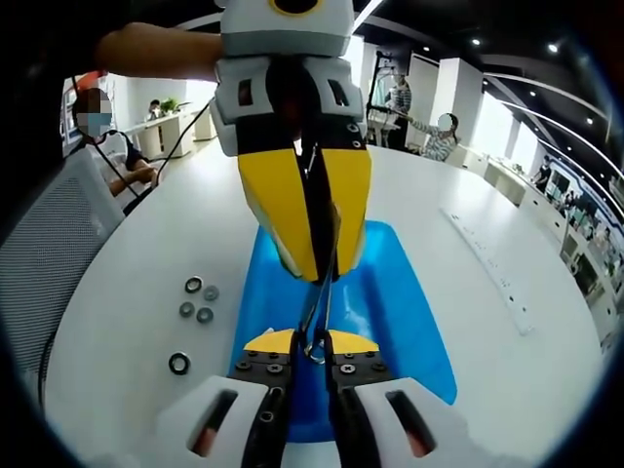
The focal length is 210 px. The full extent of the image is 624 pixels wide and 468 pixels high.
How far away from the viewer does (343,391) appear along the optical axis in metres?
0.06

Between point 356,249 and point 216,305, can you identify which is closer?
point 356,249

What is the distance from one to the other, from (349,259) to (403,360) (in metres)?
0.12

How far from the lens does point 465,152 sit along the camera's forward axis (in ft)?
9.49

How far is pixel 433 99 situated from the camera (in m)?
2.97

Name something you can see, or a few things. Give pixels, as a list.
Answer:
- thin metal tweezers (319, 293)

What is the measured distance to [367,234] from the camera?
195mm

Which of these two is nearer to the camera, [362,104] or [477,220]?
[362,104]

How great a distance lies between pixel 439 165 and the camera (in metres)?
0.68

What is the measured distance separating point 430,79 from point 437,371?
4.79 m

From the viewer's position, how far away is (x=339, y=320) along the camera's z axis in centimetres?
16.2

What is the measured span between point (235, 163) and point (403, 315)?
440 millimetres

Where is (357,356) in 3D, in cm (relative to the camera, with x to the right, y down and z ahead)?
(1.9, 5.2, 7.9)

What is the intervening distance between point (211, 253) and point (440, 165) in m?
0.85

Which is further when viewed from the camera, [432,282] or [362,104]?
[432,282]

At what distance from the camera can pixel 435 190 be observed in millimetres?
435

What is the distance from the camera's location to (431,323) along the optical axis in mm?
109

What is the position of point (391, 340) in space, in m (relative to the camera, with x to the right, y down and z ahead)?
(0.063, 0.083, 0.144)
